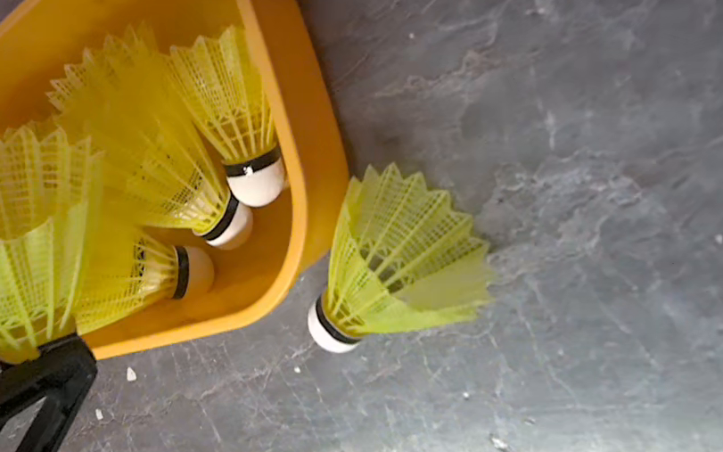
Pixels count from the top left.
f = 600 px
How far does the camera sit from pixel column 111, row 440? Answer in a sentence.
The estimated depth of pixel column 111, row 440 from the camera is 0.380 meters.

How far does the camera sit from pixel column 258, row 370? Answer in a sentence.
The estimated depth of pixel column 258, row 370 from the camera is 0.318 meters.

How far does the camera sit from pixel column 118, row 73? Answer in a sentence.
The estimated depth of pixel column 118, row 73 from the camera is 0.247 meters.

